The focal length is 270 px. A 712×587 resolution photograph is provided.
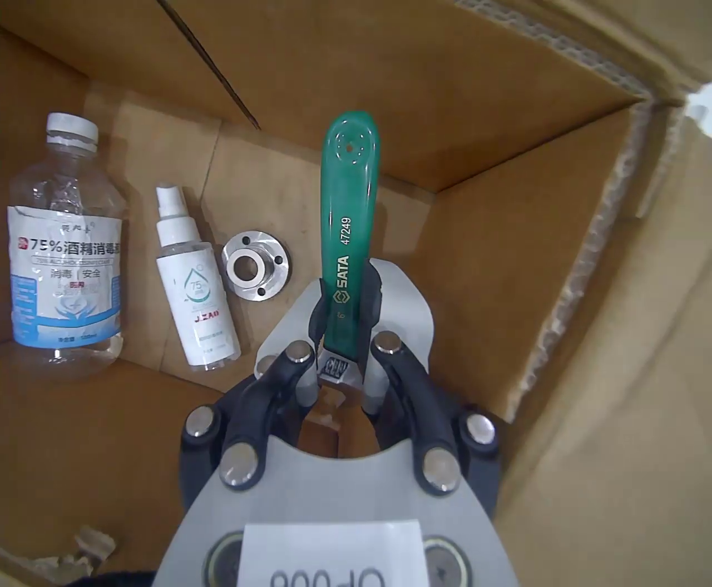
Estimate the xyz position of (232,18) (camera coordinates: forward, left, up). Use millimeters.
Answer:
(86, 38, 92)

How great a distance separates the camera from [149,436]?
178 mm

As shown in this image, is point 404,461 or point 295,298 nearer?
point 404,461

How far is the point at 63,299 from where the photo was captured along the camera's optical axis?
175mm

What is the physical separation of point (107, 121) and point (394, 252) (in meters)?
0.248

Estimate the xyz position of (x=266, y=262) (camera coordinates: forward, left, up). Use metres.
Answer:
(0.205, 0.060, 0.016)

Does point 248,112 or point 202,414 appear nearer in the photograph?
point 202,414

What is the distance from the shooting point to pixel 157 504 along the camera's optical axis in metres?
0.139

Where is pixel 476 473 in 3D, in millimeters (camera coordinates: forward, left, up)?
(60, -31, -45)

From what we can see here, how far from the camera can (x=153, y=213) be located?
21.2 centimetres

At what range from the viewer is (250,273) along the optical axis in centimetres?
21.5

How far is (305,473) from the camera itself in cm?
5.8

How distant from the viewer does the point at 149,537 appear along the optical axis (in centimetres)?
12.3

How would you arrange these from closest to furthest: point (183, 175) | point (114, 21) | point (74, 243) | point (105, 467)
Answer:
point (114, 21)
point (105, 467)
point (74, 243)
point (183, 175)

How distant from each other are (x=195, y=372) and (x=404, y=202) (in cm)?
22.8

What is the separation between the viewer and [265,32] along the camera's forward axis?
0.295 ft

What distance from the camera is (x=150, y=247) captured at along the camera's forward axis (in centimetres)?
21.7

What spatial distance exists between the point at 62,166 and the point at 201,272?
122 mm

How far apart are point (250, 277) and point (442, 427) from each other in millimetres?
185

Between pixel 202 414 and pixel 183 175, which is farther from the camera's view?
pixel 183 175

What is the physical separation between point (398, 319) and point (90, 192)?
0.238m

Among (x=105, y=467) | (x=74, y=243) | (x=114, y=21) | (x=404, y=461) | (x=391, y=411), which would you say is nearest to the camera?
(x=404, y=461)
